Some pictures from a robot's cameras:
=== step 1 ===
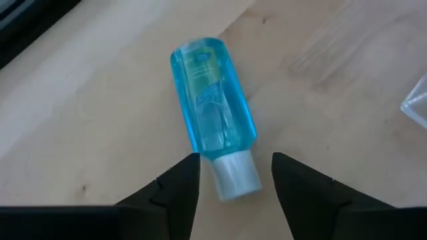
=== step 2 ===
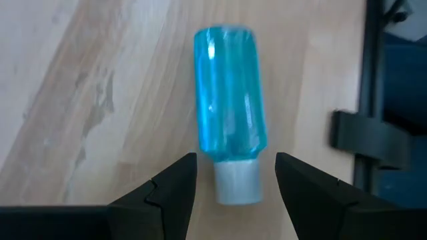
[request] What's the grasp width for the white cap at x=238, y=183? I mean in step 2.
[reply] About 2.2 centimetres
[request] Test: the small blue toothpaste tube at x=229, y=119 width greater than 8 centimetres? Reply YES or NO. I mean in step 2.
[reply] NO
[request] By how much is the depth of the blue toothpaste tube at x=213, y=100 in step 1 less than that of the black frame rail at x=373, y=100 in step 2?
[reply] 4.5 centimetres
